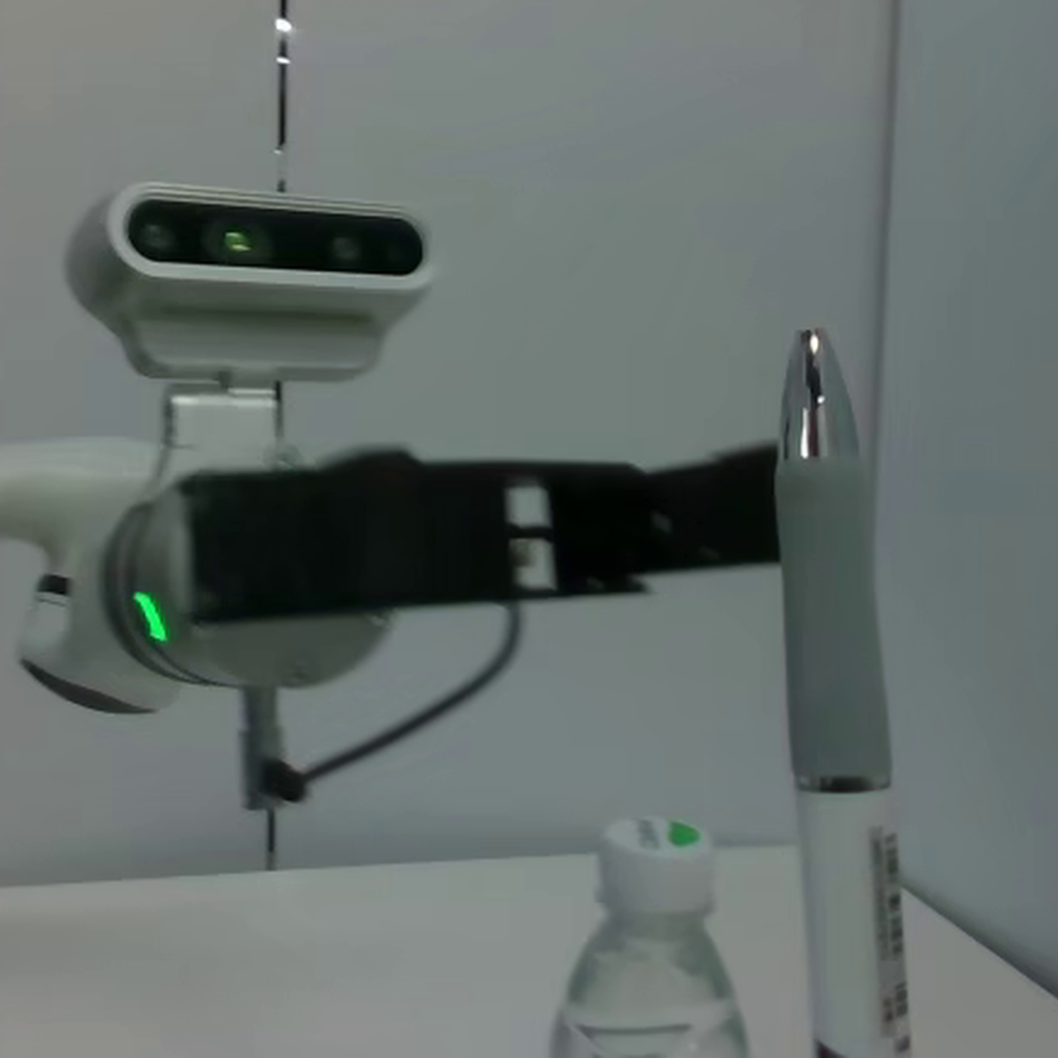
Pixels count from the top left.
(1) Determine whether the bottle cap is narrower than 6 centimeters.
Solution: yes
(2) distance camera the bottle cap
In centimeters, please. No need to be exact.
Solution: about 40 centimeters
